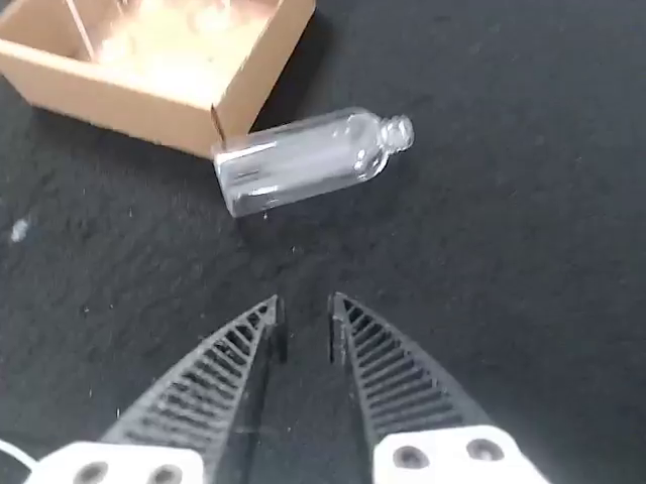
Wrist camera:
- range the uncapped bottle at (303, 159) to point (225, 242): 63 mm.
- estimated depth of point (266, 138): 246 mm.
- foreground pick, point (225, 242) vs point (408, 19): Point (225, 242).
- range point (266, 138) to point (610, 229): 197 mm.
- depth at the uncapped bottle at (303, 159): 247 mm.
- sensor-to-point (195, 210) distance: 262 mm.
- real distance point (475, 436) to point (195, 210): 216 mm.
- point (610, 229) camera range: 256 mm.
